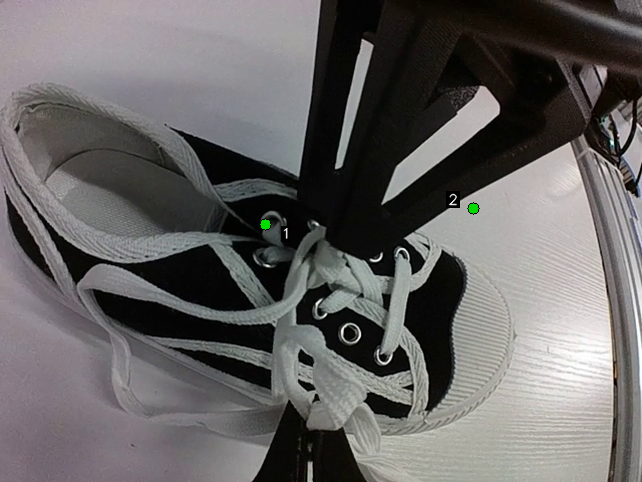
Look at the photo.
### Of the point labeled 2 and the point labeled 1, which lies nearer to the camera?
the point labeled 1

